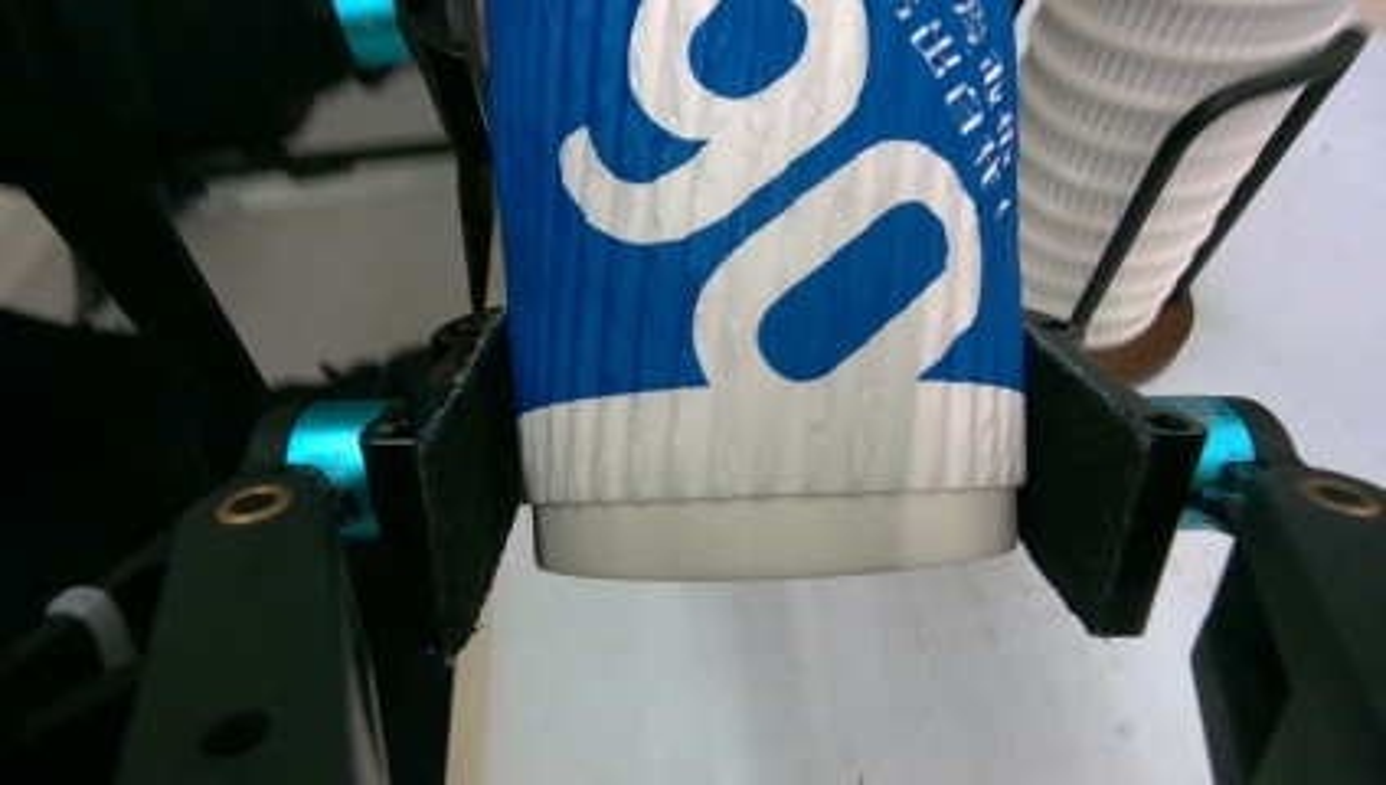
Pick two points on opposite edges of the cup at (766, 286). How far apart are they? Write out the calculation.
Physical span ≈ 6.1 cm
Edges: (509, 293), (1018, 280)
Span in the image = √((1018 - 509)² + (293 - 280)²) = 509 px
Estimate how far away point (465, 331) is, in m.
0.10
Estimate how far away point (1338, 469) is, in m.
0.25
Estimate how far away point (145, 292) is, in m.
0.46
